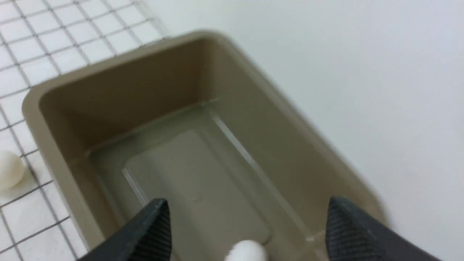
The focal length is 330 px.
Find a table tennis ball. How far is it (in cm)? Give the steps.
Position in the image: (12, 166)
Edge pixels: (12, 152), (12, 186)
Apparent size = 186 − 152 = 34 px
True size ≈ 3.5 cm
Depth = focal length × true size / apparent size = 330 × 3.5 / 34 = 34.0 cm
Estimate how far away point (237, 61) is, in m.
0.365
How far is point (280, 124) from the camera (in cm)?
35.5
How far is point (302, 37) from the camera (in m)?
0.306
